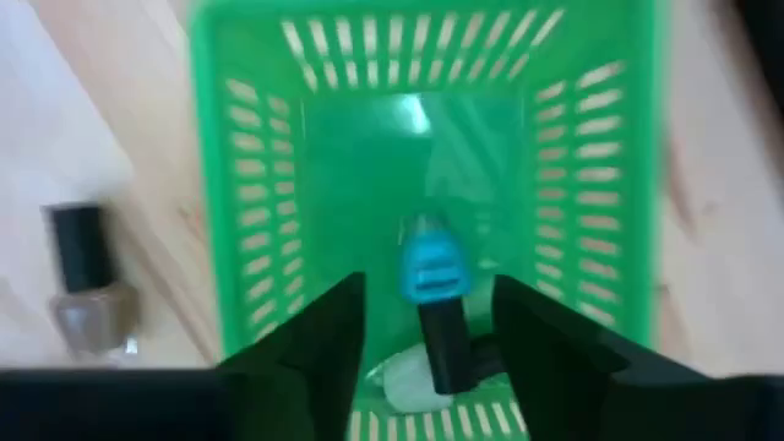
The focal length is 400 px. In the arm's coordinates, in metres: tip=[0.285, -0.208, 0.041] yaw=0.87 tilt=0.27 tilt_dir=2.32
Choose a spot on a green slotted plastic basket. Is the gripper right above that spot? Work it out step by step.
Green slotted plastic basket: at (245, 184)
Going straight down, the gripper lands at: (422, 273)
Offset right in the picture ≈ -0.051 m
Offset up in the picture ≈ 0.029 m
Picture right, in the arm's axes = (cos(yaw), sin(yaw)) = (cos(0.87), sin(0.87)) = (0.645, 0.764)
Picture up, in the arm's axes = (-sin(yaw), cos(yaw)) = (-0.764, 0.645)
Move = offset right × picture right + offset up × picture up = -0.051 × (0.645, 0.764) + 0.029 × (-0.764, 0.645) = (-0.055, -0.020) m
New position = tip + move = (0.285, -0.208) + (-0.055, -0.020) = (0.230, -0.228) m
Length of the move = √((-0.055)² + (-0.020)²) = 0.059 m
Lined up (within 0.02 m)? 0.059 ≥ 0.02, so no
